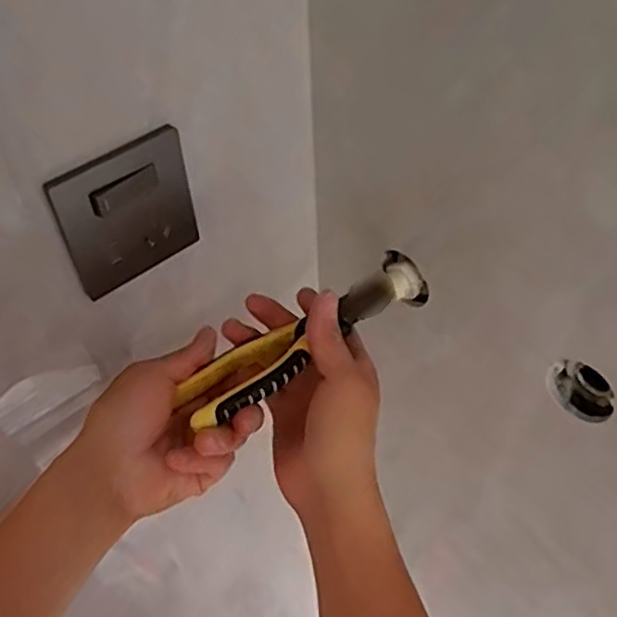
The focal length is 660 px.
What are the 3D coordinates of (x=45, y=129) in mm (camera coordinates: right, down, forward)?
(-140, -95, 356)

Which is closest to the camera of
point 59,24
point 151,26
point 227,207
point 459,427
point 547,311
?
point 59,24

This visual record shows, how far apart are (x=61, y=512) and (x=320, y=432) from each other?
164 mm

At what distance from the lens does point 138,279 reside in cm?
43.9

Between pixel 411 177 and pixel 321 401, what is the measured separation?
0.515 feet

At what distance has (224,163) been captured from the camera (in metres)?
0.454

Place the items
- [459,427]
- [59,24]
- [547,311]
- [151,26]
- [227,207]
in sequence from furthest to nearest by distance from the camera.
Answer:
1. [459,427]
2. [227,207]
3. [547,311]
4. [151,26]
5. [59,24]

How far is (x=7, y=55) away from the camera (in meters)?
0.321

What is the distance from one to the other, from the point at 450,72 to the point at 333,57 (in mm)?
93

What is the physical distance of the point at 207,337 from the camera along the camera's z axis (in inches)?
18.41

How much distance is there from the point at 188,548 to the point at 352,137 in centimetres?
143.6

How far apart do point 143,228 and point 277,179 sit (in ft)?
0.372

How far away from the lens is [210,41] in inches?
15.77

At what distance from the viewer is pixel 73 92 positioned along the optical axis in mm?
357

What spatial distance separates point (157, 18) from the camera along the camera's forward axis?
1.221 feet

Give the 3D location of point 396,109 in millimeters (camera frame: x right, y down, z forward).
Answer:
(54, -121, 420)

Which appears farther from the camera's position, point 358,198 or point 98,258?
point 358,198

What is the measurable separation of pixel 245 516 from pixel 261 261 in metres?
1.291

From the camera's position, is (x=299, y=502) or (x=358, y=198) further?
(x=358, y=198)

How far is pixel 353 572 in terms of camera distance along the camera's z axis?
404 millimetres

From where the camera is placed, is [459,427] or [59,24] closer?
[59,24]

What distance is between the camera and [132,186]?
0.395 metres

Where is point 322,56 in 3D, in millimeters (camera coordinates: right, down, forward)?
(9, -161, 441)
